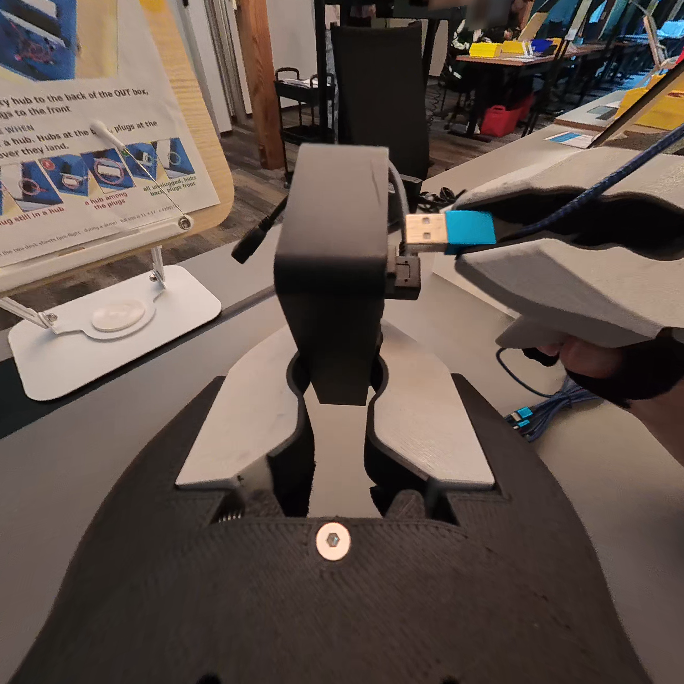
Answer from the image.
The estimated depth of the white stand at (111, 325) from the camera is 37 cm.
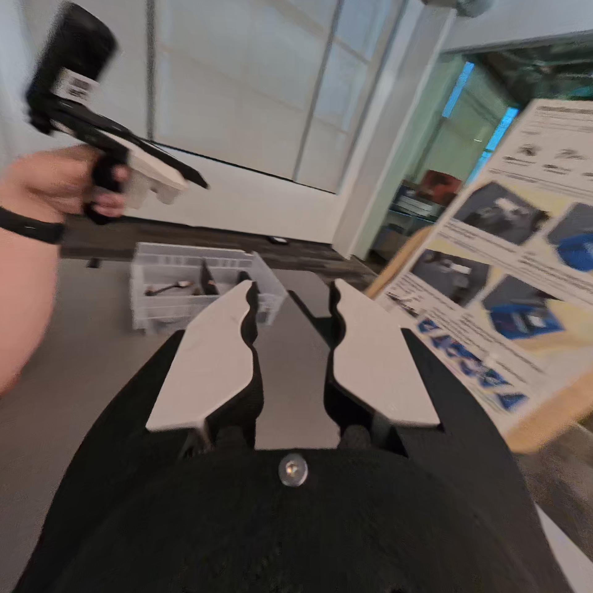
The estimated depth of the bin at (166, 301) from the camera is 43 cm.
